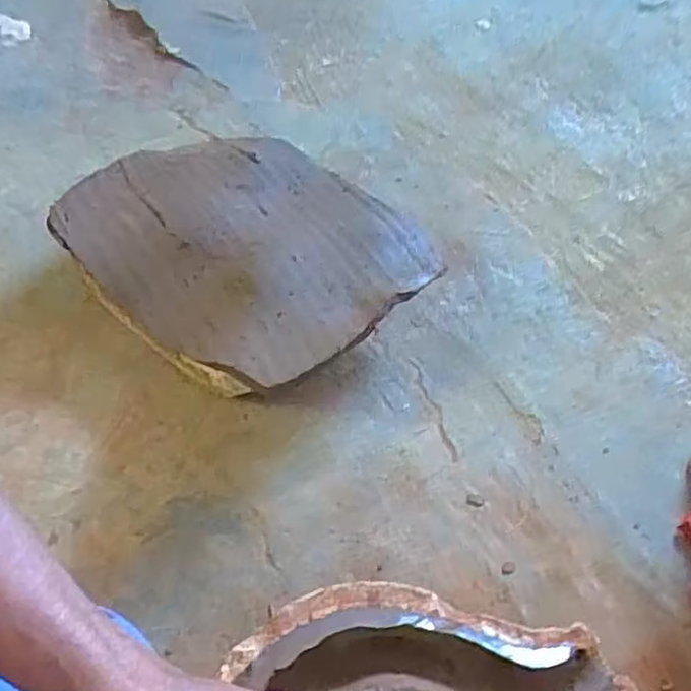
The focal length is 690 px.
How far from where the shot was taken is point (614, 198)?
78.4 centimetres

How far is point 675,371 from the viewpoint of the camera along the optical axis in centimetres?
66.2

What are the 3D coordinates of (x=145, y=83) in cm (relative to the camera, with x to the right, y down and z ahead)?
(-24.6, -32.3, 85.0)

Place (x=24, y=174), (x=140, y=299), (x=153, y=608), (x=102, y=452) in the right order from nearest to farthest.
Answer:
(x=153, y=608) < (x=102, y=452) < (x=140, y=299) < (x=24, y=174)

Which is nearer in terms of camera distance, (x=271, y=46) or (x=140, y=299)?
(x=140, y=299)

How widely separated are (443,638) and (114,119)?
2.161 feet

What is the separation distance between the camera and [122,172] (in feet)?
2.184

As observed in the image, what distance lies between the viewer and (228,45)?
2.923 ft

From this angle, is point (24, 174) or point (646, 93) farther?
point (646, 93)

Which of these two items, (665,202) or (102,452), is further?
(665,202)

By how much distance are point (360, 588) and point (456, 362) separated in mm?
251

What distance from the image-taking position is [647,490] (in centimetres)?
59.0

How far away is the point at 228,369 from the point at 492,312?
277mm

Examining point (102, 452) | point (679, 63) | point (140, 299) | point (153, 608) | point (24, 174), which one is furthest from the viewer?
point (679, 63)

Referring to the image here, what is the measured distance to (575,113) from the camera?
0.859 m

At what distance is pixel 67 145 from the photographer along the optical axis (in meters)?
0.773

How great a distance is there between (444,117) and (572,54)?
20.5cm

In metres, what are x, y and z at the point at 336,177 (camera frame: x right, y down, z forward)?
(-0.009, -0.172, 0.705)

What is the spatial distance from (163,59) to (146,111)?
0.127 meters

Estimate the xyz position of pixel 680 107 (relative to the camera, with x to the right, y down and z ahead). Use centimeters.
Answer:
(43.1, -30.7, 88.7)

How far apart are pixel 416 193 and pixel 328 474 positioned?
0.339m

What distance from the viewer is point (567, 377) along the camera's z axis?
0.645 m

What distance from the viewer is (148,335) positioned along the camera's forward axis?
62.4 cm
